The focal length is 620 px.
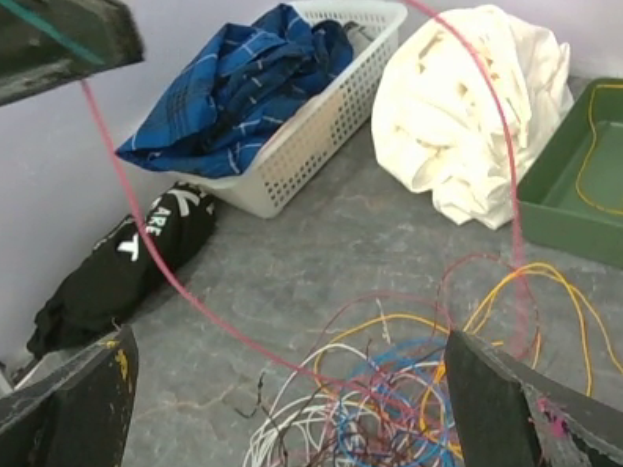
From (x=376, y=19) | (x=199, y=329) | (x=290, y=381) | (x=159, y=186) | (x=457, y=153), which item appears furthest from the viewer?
(x=159, y=186)

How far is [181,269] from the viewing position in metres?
0.782

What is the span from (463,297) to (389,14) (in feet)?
1.331

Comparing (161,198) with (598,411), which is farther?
(161,198)

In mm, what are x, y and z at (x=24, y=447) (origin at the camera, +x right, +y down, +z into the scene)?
(-41, 31, 86)

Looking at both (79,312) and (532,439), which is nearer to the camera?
(532,439)

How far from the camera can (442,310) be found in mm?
590

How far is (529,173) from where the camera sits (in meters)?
0.589

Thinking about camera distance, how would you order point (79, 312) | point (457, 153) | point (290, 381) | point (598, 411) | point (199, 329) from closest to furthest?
1. point (598, 411)
2. point (290, 381)
3. point (457, 153)
4. point (199, 329)
5. point (79, 312)

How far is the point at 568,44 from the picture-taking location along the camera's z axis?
69.8 cm

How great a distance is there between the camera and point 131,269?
73.9cm

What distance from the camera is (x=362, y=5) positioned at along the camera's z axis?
2.751 feet

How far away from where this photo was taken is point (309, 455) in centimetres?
54.0

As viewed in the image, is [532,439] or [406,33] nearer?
[532,439]

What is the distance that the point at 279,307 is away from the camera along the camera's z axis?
0.675 metres

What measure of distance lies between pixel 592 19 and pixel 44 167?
68.5cm

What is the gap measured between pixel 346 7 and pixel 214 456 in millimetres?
611

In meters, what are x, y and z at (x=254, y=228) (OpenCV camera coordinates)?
(-0.073, -0.005, 0.780)

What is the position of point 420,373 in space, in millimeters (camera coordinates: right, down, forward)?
(99, 127, 552)

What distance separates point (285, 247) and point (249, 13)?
15.70 inches

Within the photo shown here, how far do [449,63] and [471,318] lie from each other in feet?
0.991

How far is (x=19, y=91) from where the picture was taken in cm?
14.7

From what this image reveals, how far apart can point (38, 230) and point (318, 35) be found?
1.462 ft
